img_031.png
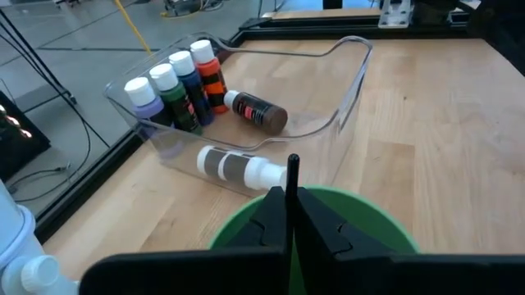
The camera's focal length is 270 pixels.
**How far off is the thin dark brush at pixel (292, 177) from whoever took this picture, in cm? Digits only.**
9.7

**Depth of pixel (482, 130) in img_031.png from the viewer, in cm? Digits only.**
29.1

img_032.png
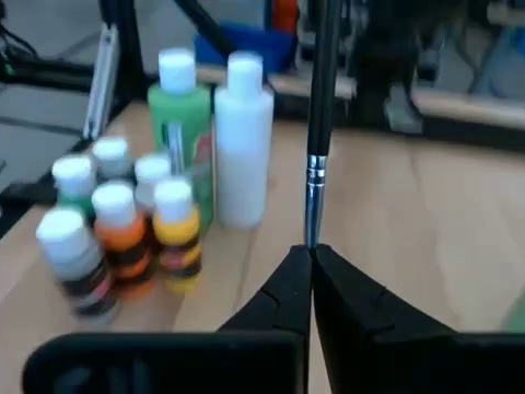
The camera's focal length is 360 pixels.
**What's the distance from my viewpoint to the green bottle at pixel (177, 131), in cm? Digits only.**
28.2

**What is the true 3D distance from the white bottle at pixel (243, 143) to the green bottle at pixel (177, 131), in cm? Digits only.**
5.3

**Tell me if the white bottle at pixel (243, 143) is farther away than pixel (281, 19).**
no

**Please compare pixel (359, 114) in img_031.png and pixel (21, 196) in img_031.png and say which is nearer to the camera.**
pixel (359, 114) in img_031.png

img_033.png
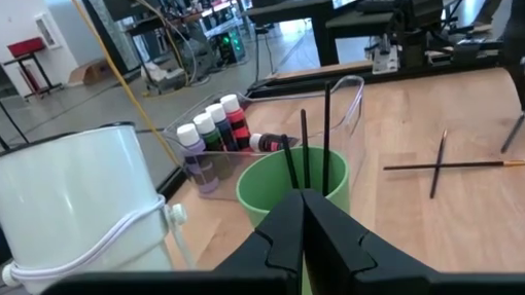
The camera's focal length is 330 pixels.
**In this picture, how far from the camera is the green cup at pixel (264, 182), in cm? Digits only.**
28.6

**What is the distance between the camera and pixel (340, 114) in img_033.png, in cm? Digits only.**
60.0

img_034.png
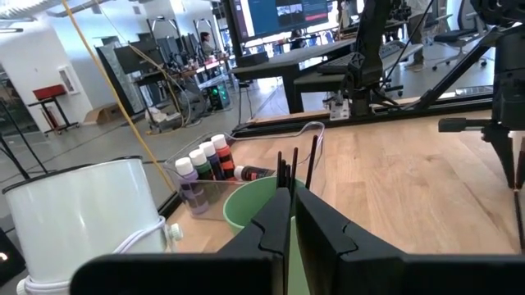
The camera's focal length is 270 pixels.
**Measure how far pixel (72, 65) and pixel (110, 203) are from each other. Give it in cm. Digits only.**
622.2

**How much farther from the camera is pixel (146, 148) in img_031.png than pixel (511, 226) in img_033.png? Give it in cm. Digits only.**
6.6

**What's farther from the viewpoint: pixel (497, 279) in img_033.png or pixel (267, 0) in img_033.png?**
pixel (267, 0) in img_033.png

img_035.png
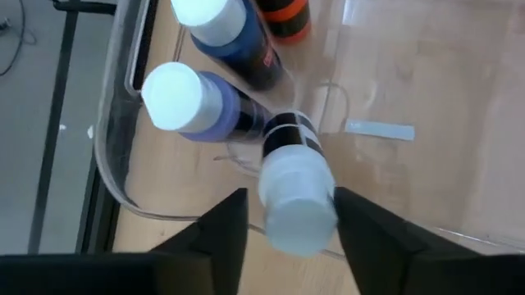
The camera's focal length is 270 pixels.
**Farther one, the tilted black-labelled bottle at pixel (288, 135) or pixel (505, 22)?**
pixel (505, 22)

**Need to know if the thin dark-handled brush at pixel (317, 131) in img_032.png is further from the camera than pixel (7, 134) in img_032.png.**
no

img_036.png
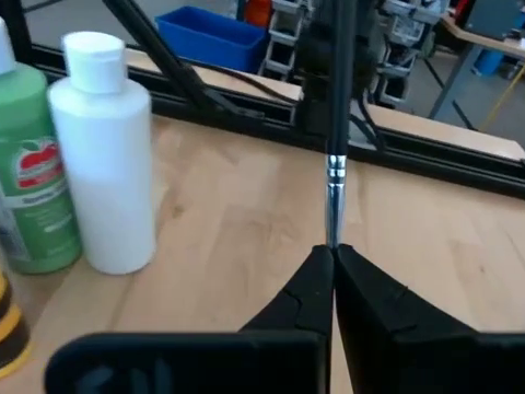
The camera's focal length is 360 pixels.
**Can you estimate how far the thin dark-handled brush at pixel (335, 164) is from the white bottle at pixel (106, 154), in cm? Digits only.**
14.3

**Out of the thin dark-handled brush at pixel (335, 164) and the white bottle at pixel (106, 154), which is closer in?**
thin dark-handled brush

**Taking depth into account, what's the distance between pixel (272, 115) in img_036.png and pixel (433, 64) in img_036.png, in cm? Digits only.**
343.0

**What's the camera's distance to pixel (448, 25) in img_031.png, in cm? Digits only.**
44.4

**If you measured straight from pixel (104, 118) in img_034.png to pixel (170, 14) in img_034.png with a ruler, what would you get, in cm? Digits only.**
247.1

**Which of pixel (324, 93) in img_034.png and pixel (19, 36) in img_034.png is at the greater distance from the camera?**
pixel (19, 36) in img_034.png

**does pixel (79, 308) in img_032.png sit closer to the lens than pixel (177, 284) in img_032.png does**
yes

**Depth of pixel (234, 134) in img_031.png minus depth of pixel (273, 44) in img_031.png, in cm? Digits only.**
-19.5

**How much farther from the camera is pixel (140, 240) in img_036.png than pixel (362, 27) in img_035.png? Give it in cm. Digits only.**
9.0

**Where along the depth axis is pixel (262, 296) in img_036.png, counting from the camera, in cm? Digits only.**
28.0

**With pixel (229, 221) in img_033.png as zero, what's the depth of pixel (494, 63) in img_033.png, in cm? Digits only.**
18.6

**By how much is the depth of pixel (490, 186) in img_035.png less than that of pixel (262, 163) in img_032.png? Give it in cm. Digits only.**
16.1

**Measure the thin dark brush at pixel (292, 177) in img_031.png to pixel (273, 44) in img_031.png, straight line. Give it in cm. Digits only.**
51.1

